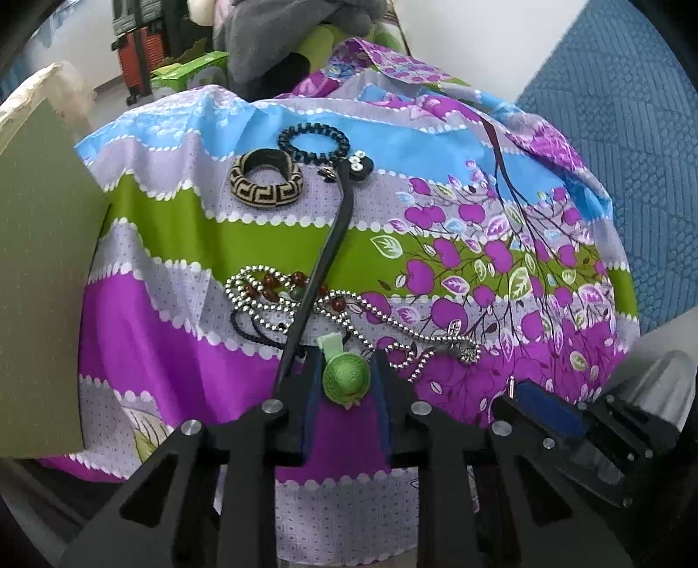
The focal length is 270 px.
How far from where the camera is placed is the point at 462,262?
0.564ft

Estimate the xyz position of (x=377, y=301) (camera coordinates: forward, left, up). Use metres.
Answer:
(0.147, -0.018, -0.007)

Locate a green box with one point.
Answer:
[191, 70]

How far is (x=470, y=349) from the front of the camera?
0.477 ft

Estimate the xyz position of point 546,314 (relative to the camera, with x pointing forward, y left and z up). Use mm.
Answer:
(173, -164, -21)

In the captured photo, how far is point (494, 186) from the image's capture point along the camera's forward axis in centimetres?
22.2

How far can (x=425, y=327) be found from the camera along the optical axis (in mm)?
146

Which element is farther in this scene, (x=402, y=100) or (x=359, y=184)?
(x=402, y=100)

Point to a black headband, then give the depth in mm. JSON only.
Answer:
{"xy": [325, 244], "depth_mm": 148}

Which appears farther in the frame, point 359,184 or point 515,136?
point 515,136

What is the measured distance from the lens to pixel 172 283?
0.378 feet

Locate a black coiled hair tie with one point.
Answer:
(313, 142)

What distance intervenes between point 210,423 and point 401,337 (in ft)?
0.344

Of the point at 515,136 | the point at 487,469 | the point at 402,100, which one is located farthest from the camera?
the point at 402,100

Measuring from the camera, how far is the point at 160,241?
0.412ft

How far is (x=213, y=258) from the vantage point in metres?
0.129

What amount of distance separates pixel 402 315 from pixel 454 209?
0.345 ft

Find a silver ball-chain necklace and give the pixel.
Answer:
[344, 320]

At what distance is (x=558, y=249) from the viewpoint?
20.3 cm

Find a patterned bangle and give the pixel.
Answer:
[267, 185]

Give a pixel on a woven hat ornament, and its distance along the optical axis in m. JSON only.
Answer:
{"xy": [346, 376], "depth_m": 0.113}

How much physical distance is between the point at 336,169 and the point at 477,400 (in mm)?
174

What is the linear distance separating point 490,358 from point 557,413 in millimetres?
58
